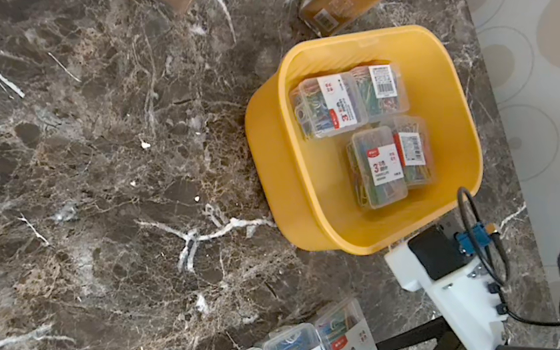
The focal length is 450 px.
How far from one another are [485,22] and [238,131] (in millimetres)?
529

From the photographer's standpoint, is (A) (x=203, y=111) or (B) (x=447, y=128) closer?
(A) (x=203, y=111)

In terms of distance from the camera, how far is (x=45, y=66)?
0.30 meters

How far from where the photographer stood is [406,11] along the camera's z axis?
0.61 m

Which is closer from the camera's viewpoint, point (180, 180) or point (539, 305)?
point (180, 180)

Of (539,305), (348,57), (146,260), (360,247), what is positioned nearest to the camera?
(146,260)

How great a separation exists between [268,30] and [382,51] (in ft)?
0.36

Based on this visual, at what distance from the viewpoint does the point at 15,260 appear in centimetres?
25.2

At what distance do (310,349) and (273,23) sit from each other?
0.937 feet

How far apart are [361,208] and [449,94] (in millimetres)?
145

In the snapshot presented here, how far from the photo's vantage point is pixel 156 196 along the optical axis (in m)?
0.33

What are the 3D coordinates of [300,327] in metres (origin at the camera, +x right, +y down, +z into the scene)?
(0.014, 0.117, 0.368)

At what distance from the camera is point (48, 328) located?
0.836 ft

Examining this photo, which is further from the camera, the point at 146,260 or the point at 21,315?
the point at 146,260

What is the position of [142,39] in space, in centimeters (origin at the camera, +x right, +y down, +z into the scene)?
(-11.2, -10.1, 35.5)

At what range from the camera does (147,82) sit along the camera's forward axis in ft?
1.14

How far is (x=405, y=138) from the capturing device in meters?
0.49

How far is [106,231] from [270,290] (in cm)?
15.0

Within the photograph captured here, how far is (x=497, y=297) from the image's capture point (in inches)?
13.46

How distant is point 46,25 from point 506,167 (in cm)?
60.1

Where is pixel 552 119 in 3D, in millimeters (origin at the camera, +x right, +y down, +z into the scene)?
(361, -66, 726)

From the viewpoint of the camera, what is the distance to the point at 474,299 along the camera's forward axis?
0.33 m

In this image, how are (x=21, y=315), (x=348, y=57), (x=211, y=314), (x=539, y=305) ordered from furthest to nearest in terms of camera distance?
(x=539, y=305)
(x=348, y=57)
(x=211, y=314)
(x=21, y=315)
